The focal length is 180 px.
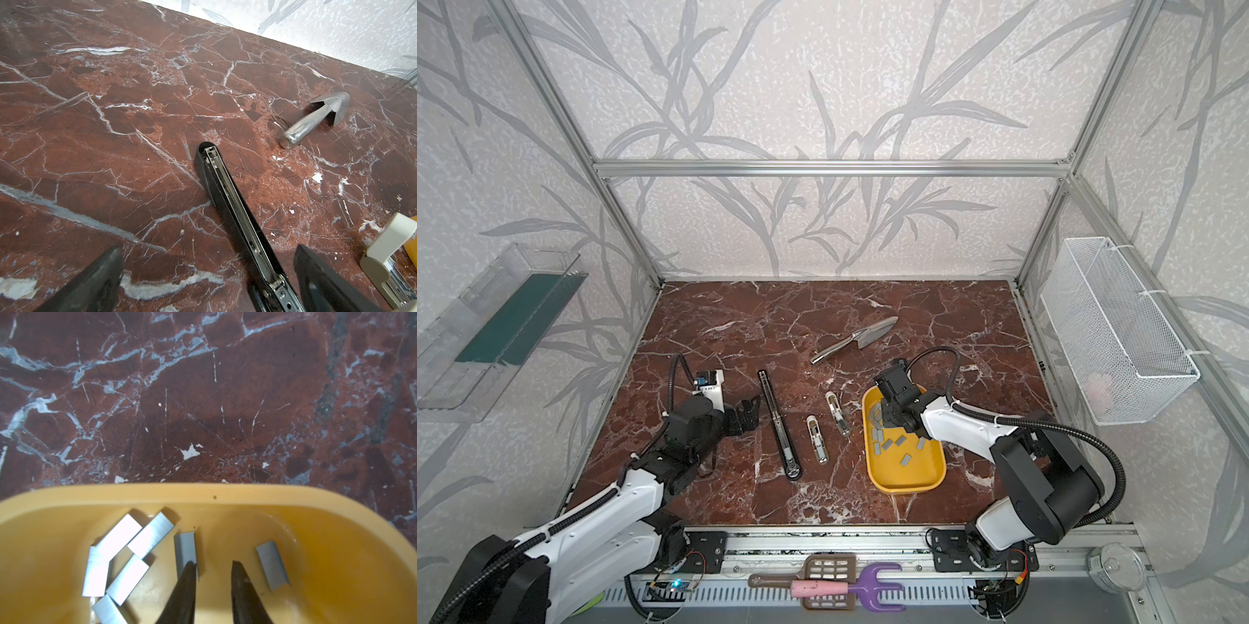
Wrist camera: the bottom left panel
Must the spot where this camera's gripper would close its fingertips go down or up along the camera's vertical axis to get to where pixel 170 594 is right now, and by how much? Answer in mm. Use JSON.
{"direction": "down", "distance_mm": 24}

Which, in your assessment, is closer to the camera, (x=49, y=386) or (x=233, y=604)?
(x=233, y=604)

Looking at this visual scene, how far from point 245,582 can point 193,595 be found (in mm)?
24

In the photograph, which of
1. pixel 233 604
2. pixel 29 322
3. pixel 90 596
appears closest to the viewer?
pixel 233 604

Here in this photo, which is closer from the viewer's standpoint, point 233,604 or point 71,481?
point 233,604

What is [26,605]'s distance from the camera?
7.7 cm

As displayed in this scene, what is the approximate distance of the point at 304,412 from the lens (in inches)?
4.83

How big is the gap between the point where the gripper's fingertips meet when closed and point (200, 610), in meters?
0.037

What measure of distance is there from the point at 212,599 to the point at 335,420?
140mm

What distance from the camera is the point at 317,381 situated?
4.89 inches

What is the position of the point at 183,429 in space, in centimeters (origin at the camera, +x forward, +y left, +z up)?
(12.2, 1.8, 2.4)

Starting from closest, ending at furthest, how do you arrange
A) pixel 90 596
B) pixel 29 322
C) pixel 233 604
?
pixel 233 604
pixel 90 596
pixel 29 322

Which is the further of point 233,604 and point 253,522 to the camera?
point 253,522

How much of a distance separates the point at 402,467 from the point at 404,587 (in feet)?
0.337

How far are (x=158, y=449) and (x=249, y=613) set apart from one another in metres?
0.097

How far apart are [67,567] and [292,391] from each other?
0.561 feet

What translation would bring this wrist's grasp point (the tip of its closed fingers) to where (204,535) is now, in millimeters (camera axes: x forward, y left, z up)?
(19, 3, 10)

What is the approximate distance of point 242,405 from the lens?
0.403 feet

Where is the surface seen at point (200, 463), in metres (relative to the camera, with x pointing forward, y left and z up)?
(0.120, 0.006, 0.003)

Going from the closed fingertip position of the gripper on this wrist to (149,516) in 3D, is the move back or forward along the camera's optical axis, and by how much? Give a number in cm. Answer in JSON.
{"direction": "forward", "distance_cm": 1.8}

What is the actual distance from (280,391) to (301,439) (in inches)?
1.39

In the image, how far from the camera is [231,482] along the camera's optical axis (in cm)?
11.9

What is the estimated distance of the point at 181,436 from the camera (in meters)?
0.121

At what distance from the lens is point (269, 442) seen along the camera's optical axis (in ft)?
0.397

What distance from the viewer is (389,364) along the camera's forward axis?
12.5cm

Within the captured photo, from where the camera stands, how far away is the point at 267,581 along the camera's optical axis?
110 millimetres

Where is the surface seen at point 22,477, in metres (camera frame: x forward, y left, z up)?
(0.119, 0.123, -0.006)
